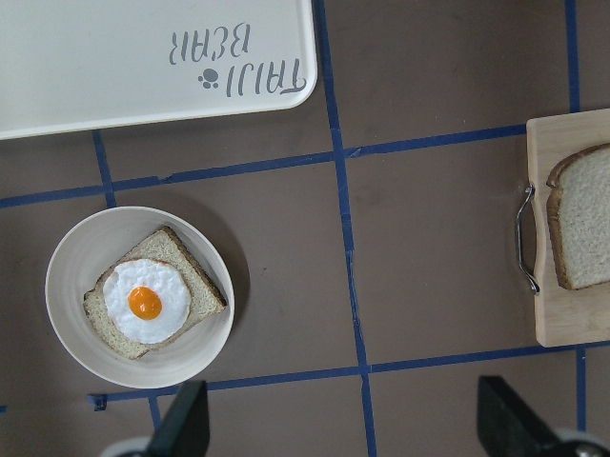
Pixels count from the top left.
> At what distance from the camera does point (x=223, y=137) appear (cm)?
Point (x=223, y=137) sits about 45.3 cm away.
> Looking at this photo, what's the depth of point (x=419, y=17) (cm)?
42.6 cm.
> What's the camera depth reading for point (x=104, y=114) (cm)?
45.0 cm, roughly.
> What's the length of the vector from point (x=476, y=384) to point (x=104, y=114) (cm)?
It comes to 49.0 cm.
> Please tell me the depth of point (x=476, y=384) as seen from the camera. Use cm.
Maybe 49.2 cm.
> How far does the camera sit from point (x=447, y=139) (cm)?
The depth is 44.6 cm.
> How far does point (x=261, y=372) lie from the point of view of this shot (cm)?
Maybe 49.8 cm.
